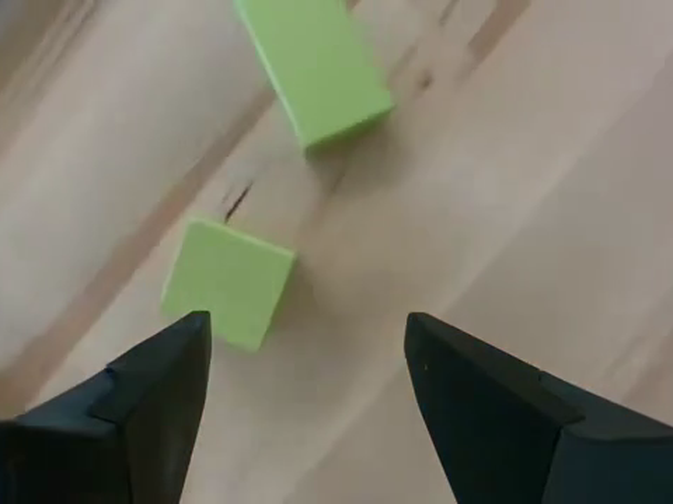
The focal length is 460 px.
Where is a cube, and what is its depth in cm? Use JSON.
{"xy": [227, 284], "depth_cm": 12.3}
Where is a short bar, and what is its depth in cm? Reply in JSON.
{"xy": [313, 63], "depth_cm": 13.5}
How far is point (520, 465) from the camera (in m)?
0.067
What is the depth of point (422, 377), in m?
0.098
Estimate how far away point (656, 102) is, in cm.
14.2
